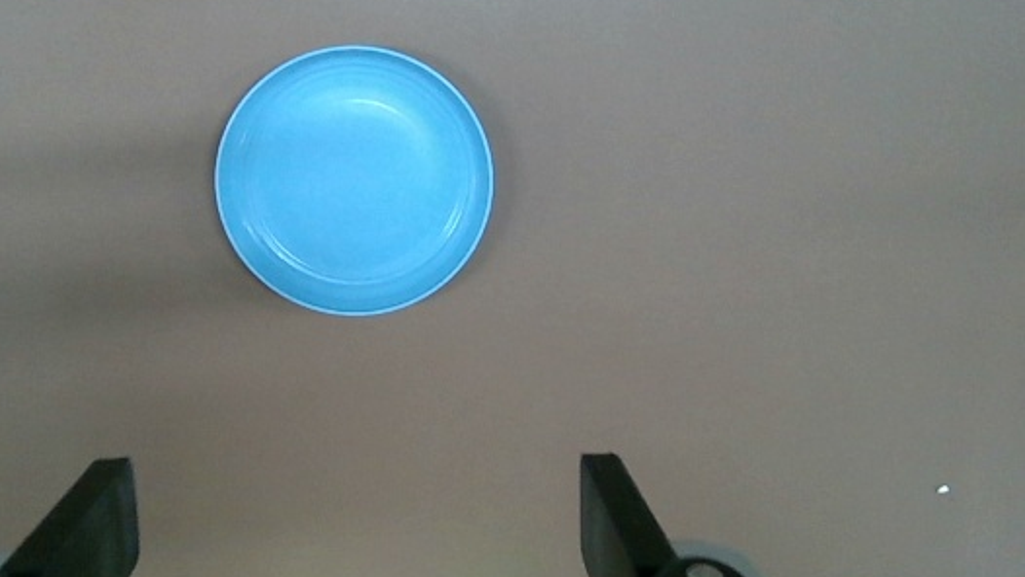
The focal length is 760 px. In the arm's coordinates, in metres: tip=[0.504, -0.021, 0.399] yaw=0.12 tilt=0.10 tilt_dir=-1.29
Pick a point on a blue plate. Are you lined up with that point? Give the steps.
Blue plate: pixel (355, 158)
Spot straight below the gripper: (379, 156)
Error right in the picture ≈ -0.018 m
Error up in the picture ≈ -0.001 m
Picture right, in the arm's axes = (cos(yaw), sin(yaw)) = (cos(0.12), sin(0.12)) = (0.993, 0.120)
Picture up, in the arm's axes = (-sin(yaw), cos(yaw)) = (-0.120, 0.993)
Move = error right × picture right + error up × picture up = -0.018 × (0.993, 0.120) + (-0.001) × (-0.120, 0.993) = (-0.018, -0.003) m
New position = tip + move = (0.504, -0.021) + (-0.018, -0.003) = (0.486, -0.024) m
Distance to move = √((-0.018)² + (-0.003)²) = 0.018 m
Lined up (within 0.02 m)? 0.018 < 0.02, so yes
